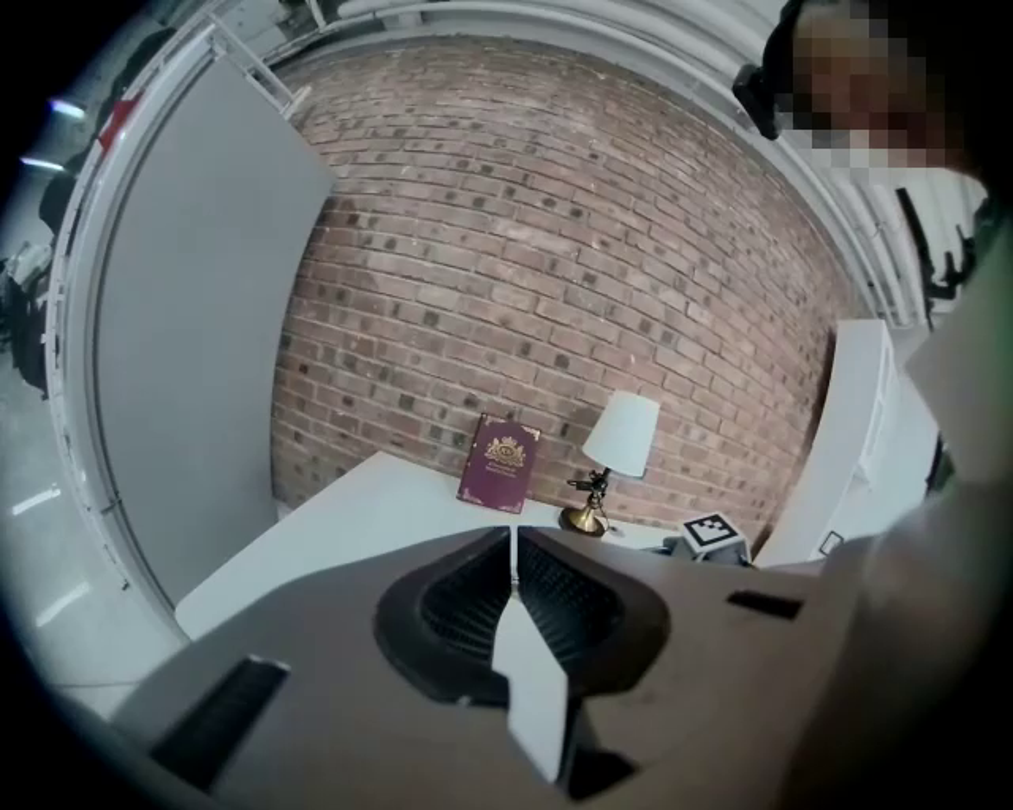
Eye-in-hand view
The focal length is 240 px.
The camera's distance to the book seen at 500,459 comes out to 23 inches.
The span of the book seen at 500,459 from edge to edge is 6 inches.
